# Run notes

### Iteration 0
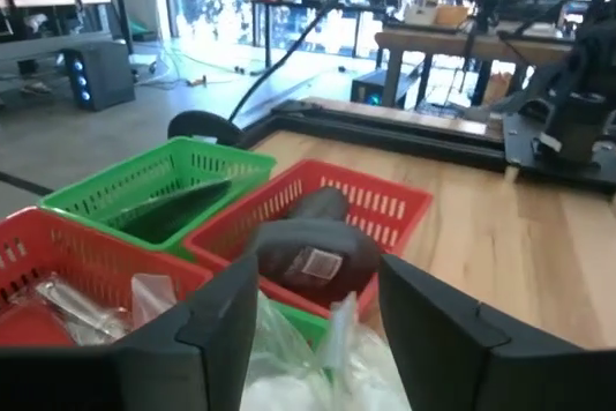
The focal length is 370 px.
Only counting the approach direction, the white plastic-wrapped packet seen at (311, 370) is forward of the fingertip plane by 0.026 m.
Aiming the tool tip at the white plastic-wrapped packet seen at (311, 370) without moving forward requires 0.001 m to the left and 0.062 m down.

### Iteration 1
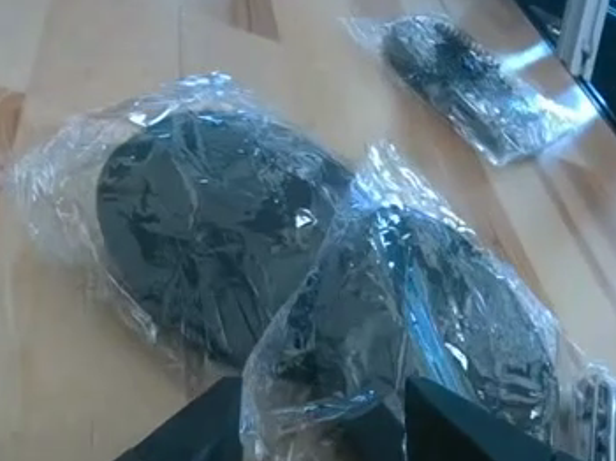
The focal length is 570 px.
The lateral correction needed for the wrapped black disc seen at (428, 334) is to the right.
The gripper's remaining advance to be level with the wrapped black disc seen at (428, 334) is 0.017 m.
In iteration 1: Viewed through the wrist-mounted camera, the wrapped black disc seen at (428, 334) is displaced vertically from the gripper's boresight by 0.007 m up.
